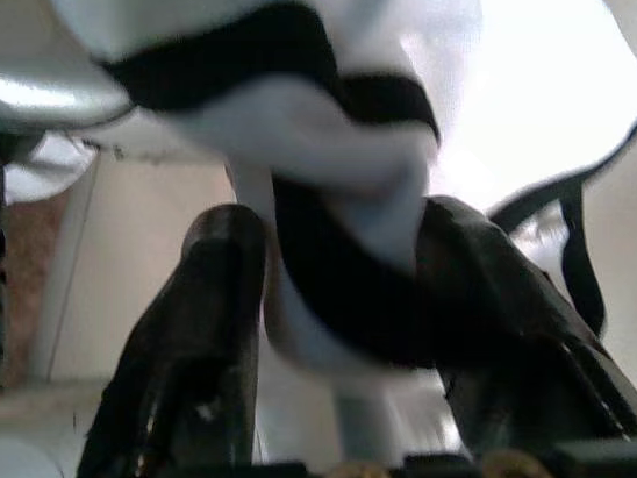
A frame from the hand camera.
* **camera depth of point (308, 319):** 3.3 inches
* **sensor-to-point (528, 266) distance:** 2.9 inches
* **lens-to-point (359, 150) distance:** 2.9 inches
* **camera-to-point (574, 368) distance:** 2.3 inches
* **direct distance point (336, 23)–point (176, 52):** 1.0 inches
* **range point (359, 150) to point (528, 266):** 1.3 inches
